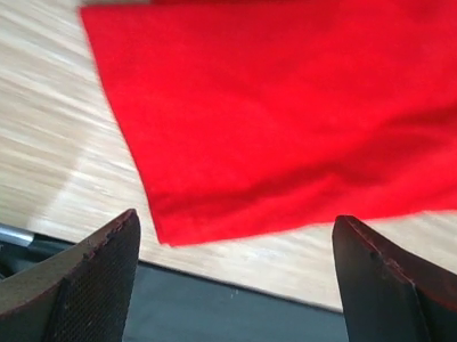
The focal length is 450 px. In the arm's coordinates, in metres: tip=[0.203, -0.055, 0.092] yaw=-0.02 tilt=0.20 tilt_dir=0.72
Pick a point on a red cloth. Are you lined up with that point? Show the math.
Red cloth: at (366, 55)
Spot straight below the gripper: (213, 85)
Error right in the picture ≈ 0.073 m
Error up in the picture ≈ 0.012 m
Picture right, in the arm's axes = (cos(yaw), sin(yaw)) = (cos(-0.02), sin(-0.02)) = (1.000, -0.020)
Picture up, in the arm's axes = (-sin(yaw), cos(yaw)) = (0.020, 1.000)
Move = error right · picture right + error up · picture up = 0.073 · (1.000, -0.020) + 0.012 · (0.020, 1.000) = (0.073, 0.011) m
Target = tip + move = (0.203, -0.055) + (0.073, 0.011) = (0.276, -0.044) m
Length of the move = √(0.073² + 0.011²) = 0.074 m
Lined up (within 0.02 m)? 0.074 ≥ 0.02, so no
